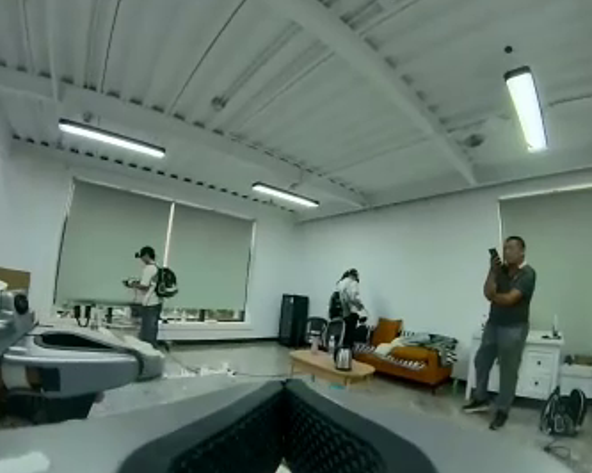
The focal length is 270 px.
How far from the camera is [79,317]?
10.981 ft

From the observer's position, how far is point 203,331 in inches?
186.80

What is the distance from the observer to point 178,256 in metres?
4.696

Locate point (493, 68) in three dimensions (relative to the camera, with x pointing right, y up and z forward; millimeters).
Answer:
(1557, 1345, 1672)

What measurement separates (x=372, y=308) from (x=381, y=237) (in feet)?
4.060

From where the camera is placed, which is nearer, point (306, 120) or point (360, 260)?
point (306, 120)

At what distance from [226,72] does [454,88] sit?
194.9 cm

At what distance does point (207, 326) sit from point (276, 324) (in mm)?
1582

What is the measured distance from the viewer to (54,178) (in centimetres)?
333.9

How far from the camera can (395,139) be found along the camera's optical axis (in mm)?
2900

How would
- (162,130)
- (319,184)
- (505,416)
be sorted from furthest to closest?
1. (319,184)
2. (162,130)
3. (505,416)

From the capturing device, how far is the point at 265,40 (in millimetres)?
1748

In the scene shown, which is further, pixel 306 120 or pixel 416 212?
pixel 416 212

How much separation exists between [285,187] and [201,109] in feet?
7.332

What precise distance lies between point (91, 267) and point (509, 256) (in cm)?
559.3

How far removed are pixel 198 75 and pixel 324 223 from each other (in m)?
3.974

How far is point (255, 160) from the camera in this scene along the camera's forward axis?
3.339 meters

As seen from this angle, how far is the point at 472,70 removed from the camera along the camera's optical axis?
1750 mm

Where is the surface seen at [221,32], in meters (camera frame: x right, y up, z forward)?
(-0.531, 1.492, 1.670)

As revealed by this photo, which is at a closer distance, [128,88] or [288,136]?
[128,88]

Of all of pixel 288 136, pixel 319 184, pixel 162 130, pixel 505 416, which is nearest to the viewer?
pixel 505 416

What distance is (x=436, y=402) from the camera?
2459 millimetres

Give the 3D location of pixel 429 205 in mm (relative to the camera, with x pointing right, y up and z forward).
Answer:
(2123, 511, 4040)
